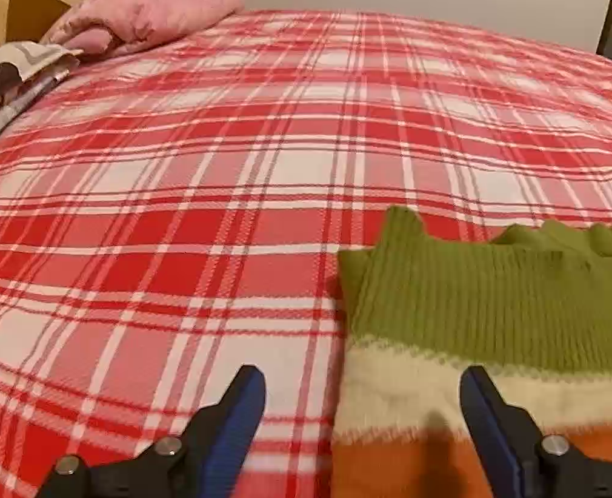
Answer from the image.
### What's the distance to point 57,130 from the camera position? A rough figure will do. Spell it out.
Three hundred ninety millimetres

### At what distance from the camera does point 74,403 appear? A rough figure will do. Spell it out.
One hundred fifty millimetres

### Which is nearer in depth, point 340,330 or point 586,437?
Point 586,437

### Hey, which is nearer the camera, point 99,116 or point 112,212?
Point 112,212

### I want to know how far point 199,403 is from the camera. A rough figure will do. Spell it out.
One hundred fifty-three millimetres

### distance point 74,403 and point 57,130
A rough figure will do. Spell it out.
Three hundred ninety-four millimetres

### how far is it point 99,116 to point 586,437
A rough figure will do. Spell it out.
Five hundred forty millimetres

